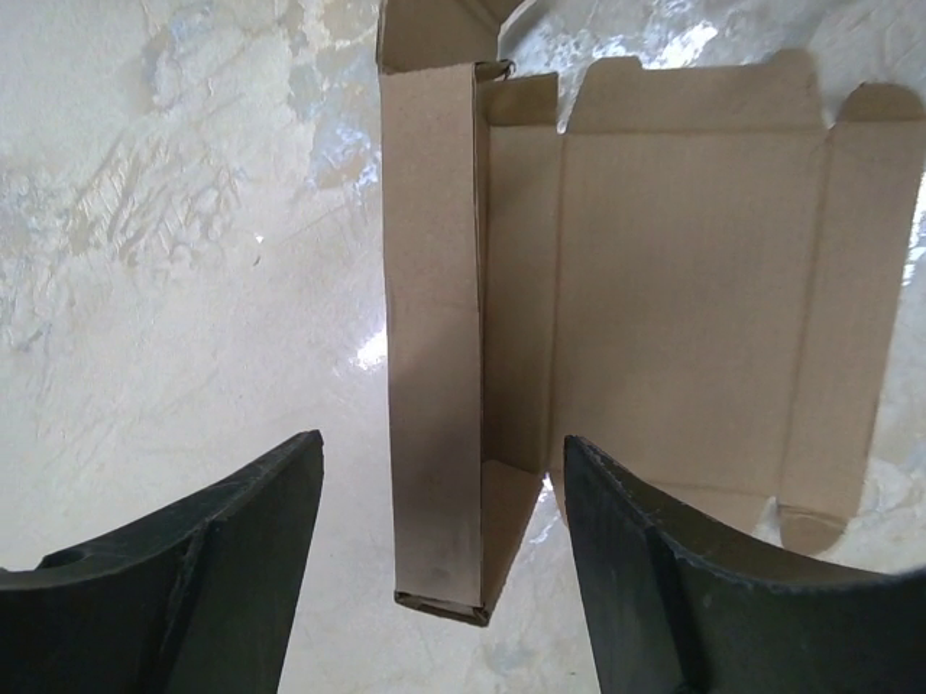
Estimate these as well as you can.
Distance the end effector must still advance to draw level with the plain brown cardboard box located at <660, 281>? 6.4cm
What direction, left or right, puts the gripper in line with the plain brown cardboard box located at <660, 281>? Right
